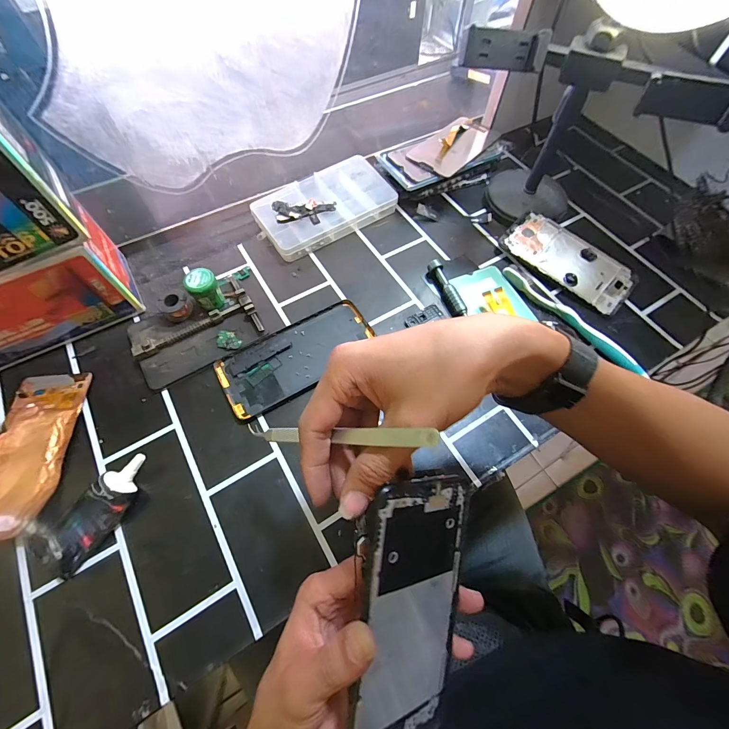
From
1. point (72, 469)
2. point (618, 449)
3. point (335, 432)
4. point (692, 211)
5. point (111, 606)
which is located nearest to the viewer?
point (335, 432)

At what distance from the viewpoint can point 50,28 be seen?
0.881 ft

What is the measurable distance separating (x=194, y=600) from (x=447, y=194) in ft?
1.730

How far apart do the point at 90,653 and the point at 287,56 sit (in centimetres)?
55.8

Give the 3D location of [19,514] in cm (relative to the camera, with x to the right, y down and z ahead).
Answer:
(-28.7, 12.4, 28.5)

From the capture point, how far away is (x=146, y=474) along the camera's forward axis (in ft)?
1.009

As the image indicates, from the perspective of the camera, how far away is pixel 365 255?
428 mm

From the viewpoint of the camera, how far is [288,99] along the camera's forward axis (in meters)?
0.389

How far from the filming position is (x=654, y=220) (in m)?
0.434

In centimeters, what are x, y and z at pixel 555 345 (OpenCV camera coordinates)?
(9.9, -1.0, 17.8)

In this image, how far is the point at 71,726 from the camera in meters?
0.230

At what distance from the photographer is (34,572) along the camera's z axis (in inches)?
10.74

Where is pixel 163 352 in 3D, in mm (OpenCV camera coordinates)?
(-209, -12, 355)

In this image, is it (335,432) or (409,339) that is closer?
(409,339)

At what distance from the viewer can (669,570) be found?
94.7cm

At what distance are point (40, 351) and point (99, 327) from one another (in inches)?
2.44

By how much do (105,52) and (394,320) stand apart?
1.140 ft

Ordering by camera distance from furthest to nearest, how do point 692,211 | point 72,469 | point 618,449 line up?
point 692,211
point 72,469
point 618,449

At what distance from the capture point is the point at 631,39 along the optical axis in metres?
0.305

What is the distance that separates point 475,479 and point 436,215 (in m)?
0.336

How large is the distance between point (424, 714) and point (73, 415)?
0.377 m

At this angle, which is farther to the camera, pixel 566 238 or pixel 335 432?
pixel 566 238

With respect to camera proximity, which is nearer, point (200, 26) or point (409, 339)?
point (409, 339)
